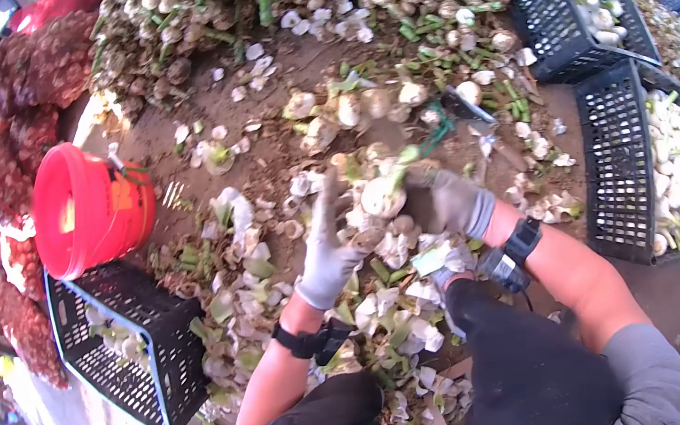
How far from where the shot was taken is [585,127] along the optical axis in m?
0.462

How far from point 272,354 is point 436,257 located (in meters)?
0.320

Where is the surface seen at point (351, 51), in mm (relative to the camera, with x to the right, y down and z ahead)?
(13, -329, 525)

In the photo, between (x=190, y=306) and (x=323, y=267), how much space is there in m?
0.346

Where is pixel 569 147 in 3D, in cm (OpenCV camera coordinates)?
(51.2, -15.8, 48.8)

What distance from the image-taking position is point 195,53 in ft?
1.730

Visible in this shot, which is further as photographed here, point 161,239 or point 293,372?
point 161,239

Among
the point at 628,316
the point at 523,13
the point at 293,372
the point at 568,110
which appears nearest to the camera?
the point at 628,316

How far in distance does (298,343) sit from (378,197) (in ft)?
0.641

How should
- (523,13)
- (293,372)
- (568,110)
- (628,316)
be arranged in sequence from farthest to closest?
(568,110)
(523,13)
(293,372)
(628,316)

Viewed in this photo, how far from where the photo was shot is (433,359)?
1.731 feet

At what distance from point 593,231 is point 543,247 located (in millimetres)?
374

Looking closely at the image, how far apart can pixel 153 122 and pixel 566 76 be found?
964 millimetres

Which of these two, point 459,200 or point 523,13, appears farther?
point 523,13

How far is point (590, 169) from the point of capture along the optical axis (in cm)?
47.1

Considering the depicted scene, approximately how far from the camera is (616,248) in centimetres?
37.1

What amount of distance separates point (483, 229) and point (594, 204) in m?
0.411

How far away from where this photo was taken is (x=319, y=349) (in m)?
0.346

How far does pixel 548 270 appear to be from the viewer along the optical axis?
11.10 inches

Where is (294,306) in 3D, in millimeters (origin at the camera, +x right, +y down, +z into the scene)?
(-54, 108, 321)

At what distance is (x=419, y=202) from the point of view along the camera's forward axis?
13.96 inches

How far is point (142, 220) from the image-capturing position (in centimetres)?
52.5
